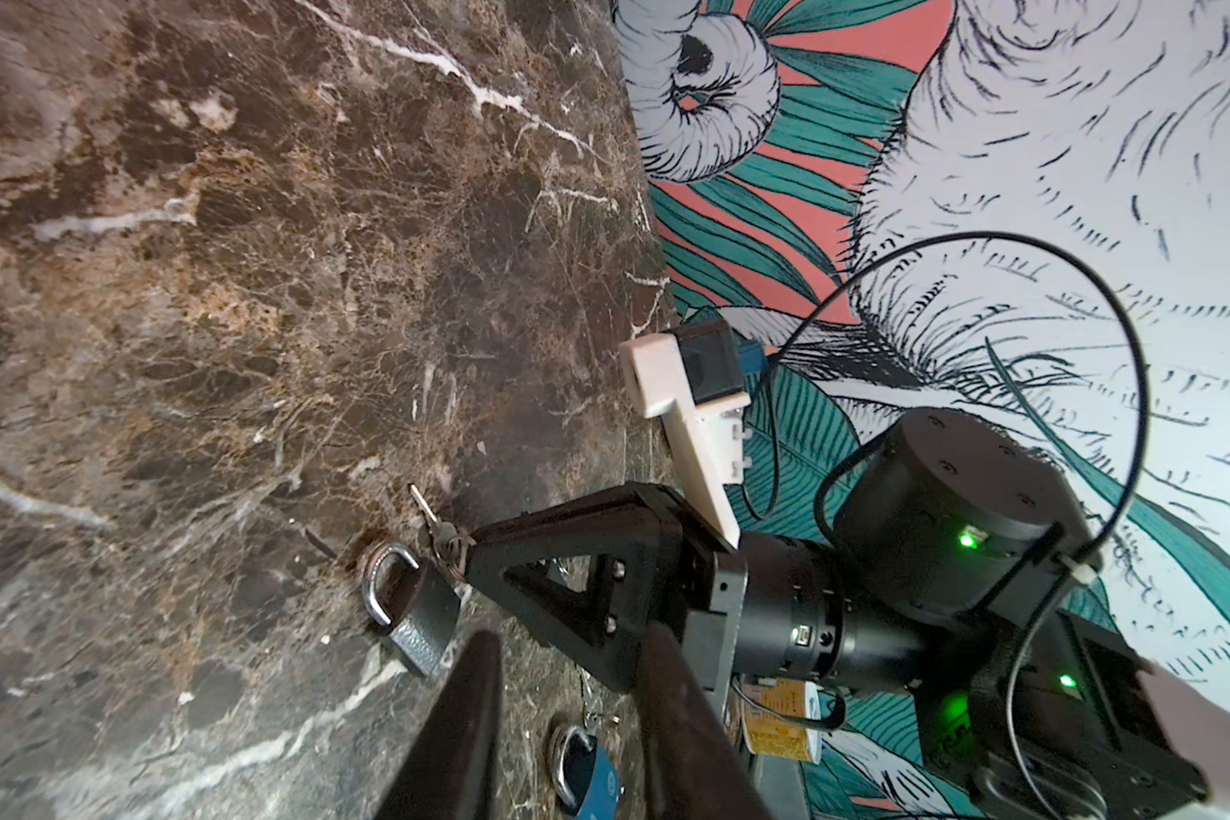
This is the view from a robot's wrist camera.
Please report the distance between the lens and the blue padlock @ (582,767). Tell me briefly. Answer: Roughly 0.310 m.
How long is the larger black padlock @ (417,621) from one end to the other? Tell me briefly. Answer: Maybe 0.049 m.
